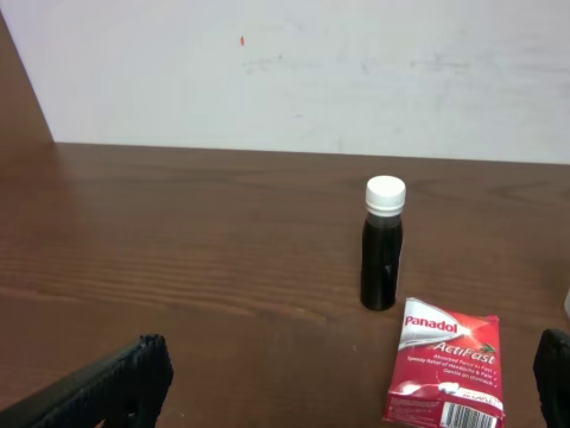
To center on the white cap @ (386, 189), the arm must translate right.
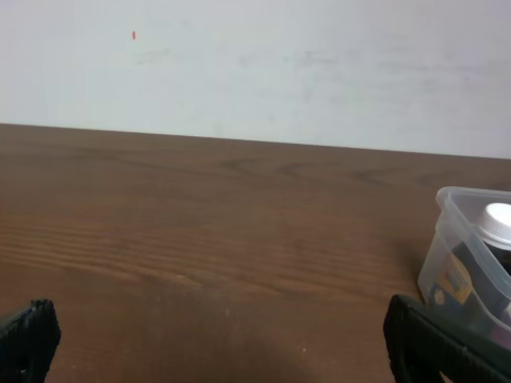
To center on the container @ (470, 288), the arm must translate right.
